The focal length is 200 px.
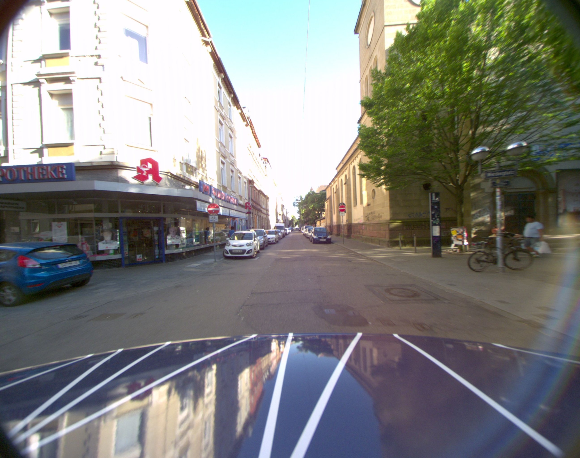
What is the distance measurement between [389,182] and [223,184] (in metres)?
13.2

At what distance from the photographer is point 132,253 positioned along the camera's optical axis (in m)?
13.6

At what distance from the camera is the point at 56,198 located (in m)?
7.46

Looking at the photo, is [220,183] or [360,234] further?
[360,234]

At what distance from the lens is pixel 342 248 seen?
47.2 feet

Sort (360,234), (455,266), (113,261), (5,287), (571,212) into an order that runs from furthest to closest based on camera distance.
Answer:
(360,234) > (571,212) > (113,261) > (455,266) > (5,287)

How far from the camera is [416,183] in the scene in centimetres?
1274

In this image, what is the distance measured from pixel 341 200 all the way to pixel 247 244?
2054cm

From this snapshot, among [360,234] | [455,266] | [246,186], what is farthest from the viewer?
[246,186]

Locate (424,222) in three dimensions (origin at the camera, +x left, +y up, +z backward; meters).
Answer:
(-8.27, 0.56, -12.64)

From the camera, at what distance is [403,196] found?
41.9 feet

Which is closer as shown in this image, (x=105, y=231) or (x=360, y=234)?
(x=105, y=231)

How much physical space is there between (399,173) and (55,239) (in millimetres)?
15950

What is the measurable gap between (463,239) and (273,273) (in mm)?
9251

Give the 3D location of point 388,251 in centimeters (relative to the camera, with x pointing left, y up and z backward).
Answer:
(-531, -110, -1112)

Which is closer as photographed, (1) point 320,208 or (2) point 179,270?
(2) point 179,270

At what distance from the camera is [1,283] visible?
4646 millimetres

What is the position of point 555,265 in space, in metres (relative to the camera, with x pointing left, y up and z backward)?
(-8.69, -1.12, -6.69)

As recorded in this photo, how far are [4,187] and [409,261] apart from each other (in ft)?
49.0

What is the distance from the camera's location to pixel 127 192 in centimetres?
732

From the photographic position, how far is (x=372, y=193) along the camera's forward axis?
1566 cm

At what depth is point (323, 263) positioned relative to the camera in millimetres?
8568

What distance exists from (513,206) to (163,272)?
18.9 metres
